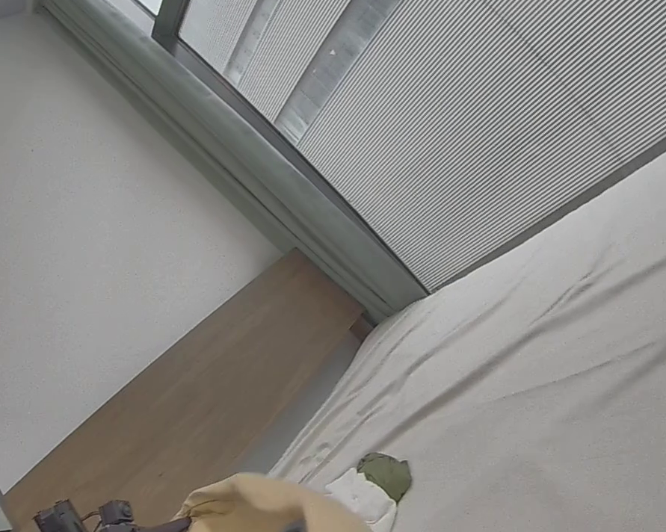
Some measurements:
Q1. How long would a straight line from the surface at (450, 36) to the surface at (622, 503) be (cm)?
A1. 117.9

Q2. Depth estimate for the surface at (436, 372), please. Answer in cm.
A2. 80.4

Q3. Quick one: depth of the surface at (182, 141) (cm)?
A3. 159.7

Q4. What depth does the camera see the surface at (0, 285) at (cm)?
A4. 97.7

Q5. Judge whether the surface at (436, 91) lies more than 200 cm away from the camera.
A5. No

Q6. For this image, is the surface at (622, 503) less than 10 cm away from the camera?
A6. No

